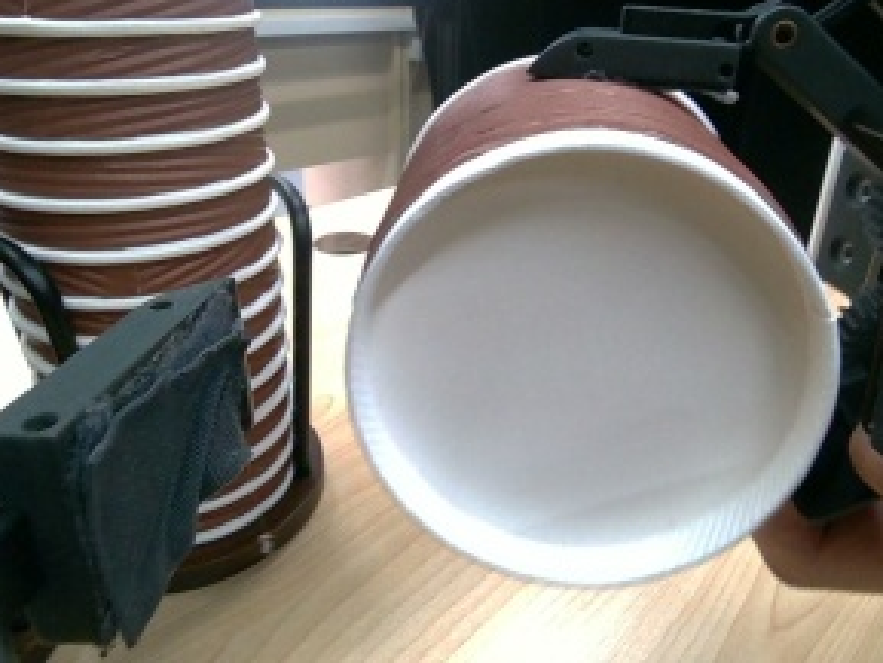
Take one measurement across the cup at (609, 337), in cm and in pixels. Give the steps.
True size ≈ 5.0 cm
Edge pixels: (362, 283), (836, 387)
Size in the image = √((836 − 362)² + (387 − 283)²) = 485 px
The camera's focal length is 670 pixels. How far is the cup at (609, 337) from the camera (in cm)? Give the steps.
Distance from the camera = focal length × true size / size in the image = 670 × 5.0 / 485 = 6.9 cm
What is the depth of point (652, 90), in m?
0.109
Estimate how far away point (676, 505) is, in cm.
7.3
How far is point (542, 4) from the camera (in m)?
1.590
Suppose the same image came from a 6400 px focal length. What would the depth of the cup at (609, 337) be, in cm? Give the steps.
Distance from the camera = focal length × true size / size in the image = 6400 × 5.0 / 485 = 66.0 cm
